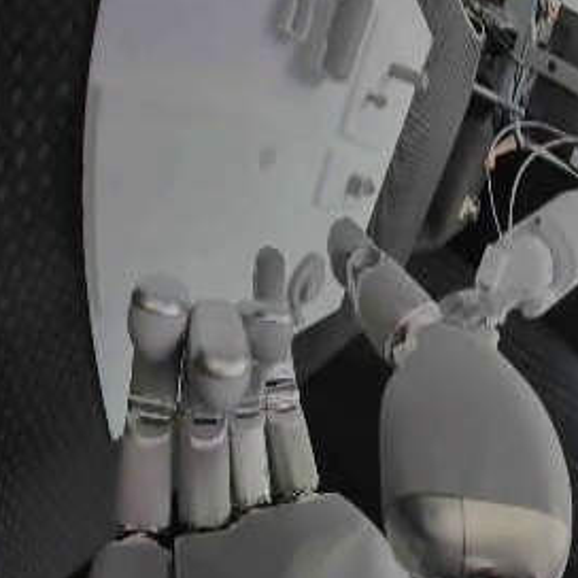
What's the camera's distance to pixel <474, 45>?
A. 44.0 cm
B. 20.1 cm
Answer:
A.
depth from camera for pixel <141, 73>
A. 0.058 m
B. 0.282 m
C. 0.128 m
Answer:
C.
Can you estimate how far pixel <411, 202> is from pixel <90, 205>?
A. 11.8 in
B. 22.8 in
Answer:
B.
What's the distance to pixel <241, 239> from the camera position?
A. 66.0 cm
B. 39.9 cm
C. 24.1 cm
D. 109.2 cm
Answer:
C.
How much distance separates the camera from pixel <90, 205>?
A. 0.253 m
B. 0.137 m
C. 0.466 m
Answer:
B.
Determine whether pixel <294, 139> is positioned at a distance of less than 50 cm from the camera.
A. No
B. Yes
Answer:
B.
